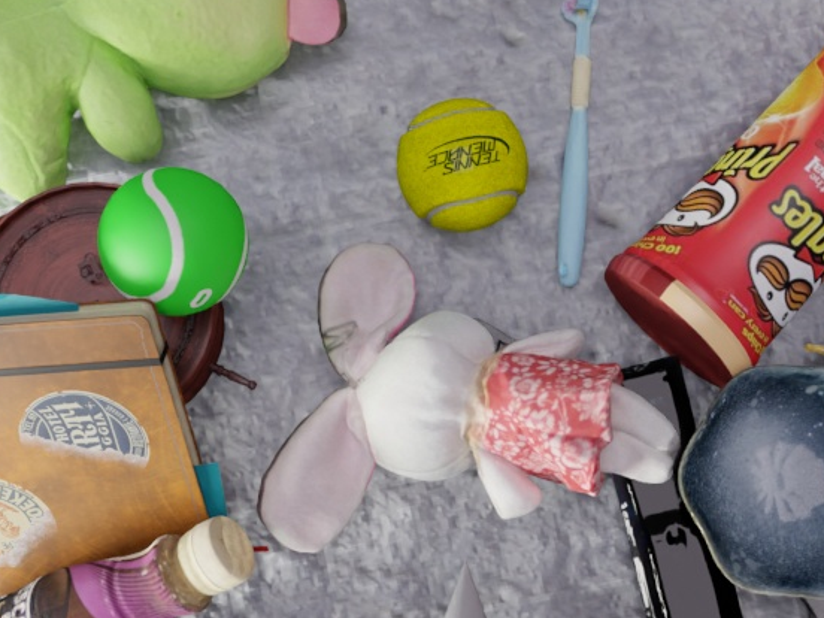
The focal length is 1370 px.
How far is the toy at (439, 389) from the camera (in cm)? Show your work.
Edge pixels: (277, 453), (677, 450)
Real size ≈ 18.9 cm
Size in pixels = √((677 - 277)² + (453 - 450)²) = 400 px
Distance = focal length · real size / size in pixels = 1370 · 18.9 / 400 = 64.7 cm
